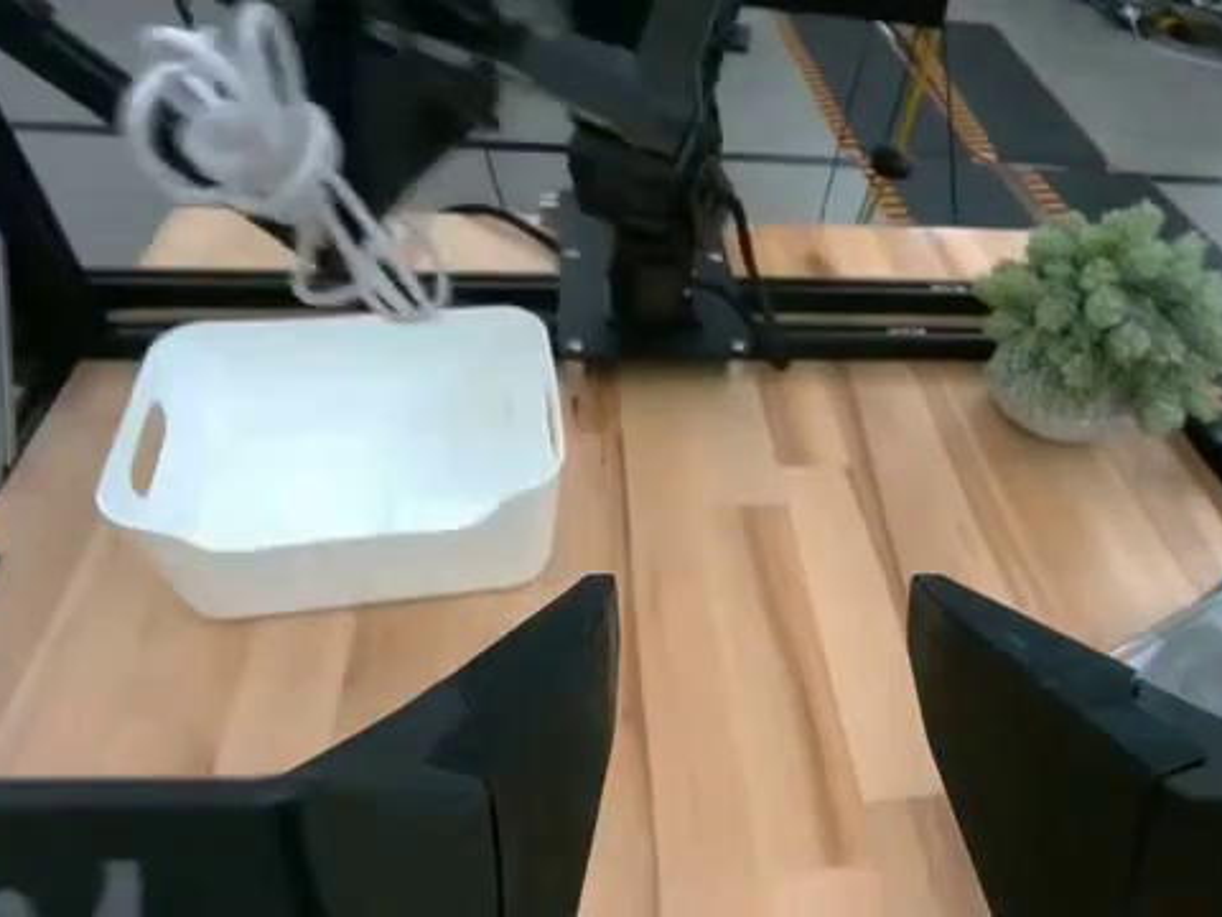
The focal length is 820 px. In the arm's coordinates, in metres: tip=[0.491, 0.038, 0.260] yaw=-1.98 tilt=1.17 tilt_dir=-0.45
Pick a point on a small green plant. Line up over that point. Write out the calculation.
Small green plant: pixel (1113, 314)
Going straight down, the gripper lands: below the picture
Offset right in the picture: about 0.230 m
Offset up in the picture: about 0.316 m
Picture right, in the arm's axes = (cos(yaw), sin(yaw)) = (cos(-1.98), sin(-1.98)) = (-0.398, -0.917)
Picture up, in the arm's axes = (-sin(yaw), cos(yaw)) = (0.917, -0.398)
Move = offset right * picture right + offset up * picture up = 0.230 * (-0.398, -0.917) + 0.316 * (0.917, -0.398) = (0.198, -0.337) m
Goal = tip + move = (0.491, 0.038) + (0.198, -0.337) = (0.689, -0.299) m
Length of the move = sqrt(0.198^2 + (-0.337)^2) = 0.391 m
Lined up before moving (within 0.02 m)? 0.391 >= 0.02, so no
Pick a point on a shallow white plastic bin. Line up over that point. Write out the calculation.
Shallow white plastic bin: pixel (355, 482)
Going straight down, the gripper lands: below the picture
Offset right in the picture: about -0.178 m
Offset up in the picture: about 0.253 m
Picture right, in the arm's axes = (cos(yaw), sin(yaw)) = (cos(-1.98), sin(-1.98)) = (-0.398, -0.917)
Picture up, in the arm's axes = (-sin(yaw), cos(yaw)) = (0.917, -0.398)
Move = offset right * picture right + offset up * picture up = -0.178 * (-0.398, -0.917) + 0.253 * (0.917, -0.398) = (0.303, 0.063) m
Goal = tip + move = (0.491, 0.038) + (0.303, 0.063) = (0.794, 0.101) m
Length of the move = sqrt(0.303^2 + 0.063^2) = 0.309 m
Lined up before moving (within 0.02 m)? 0.309 >= 0.02, so no
